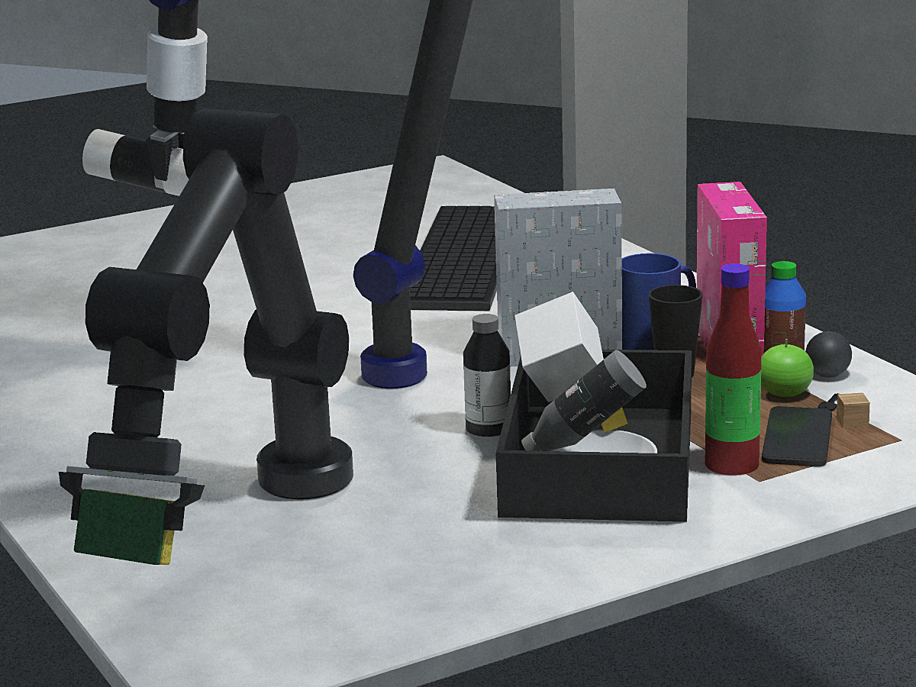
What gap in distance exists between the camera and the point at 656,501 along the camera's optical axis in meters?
2.077

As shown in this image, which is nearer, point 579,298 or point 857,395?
point 857,395

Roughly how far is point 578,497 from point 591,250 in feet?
1.524

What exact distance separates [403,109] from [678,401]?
4016 mm

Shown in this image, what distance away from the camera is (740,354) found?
2.133 m

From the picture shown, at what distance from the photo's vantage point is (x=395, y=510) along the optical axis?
2132 mm

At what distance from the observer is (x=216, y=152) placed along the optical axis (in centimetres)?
194.8

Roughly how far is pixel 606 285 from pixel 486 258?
0.407m

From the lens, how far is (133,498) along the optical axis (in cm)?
184.0

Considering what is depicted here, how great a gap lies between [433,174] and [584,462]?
4.348 ft

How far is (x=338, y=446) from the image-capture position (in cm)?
220.7

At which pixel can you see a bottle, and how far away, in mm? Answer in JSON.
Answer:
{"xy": [733, 381], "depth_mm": 2143}

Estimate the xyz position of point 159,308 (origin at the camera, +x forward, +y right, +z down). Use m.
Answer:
(1.821, -0.274, -0.033)

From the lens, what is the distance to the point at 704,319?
253.7cm

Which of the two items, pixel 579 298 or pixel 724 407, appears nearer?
pixel 724 407

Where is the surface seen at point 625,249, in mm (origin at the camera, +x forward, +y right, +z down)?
(2918, 247, -138)

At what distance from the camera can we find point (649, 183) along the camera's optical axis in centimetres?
401.3

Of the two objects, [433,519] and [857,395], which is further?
[857,395]
